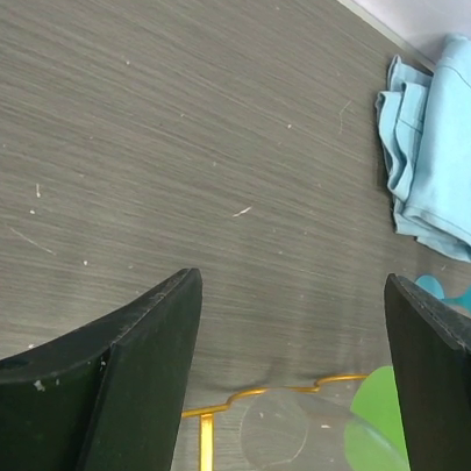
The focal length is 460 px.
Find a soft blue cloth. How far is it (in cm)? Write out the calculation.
Pixel: (435, 119)
Opposite edges: (436, 66), (436, 250)
Span in the image = 250 - 66 = 184 px
Real span ≈ 26.2 cm
Distance from the camera = focal length · real span / span in the image = 460 · 26.2 / 184 = 65.5 cm
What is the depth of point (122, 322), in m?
0.10
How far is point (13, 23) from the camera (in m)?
0.36
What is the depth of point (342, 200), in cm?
55.8
